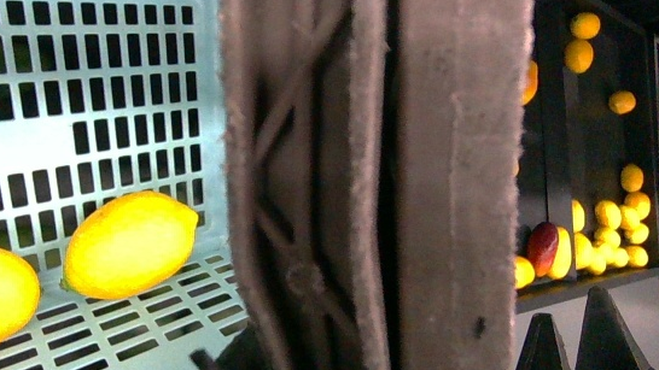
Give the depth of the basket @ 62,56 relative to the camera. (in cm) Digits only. 29.2
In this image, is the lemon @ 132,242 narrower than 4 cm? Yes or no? no
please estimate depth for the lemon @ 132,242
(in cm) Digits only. 29.0
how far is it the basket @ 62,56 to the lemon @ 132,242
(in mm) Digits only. 122
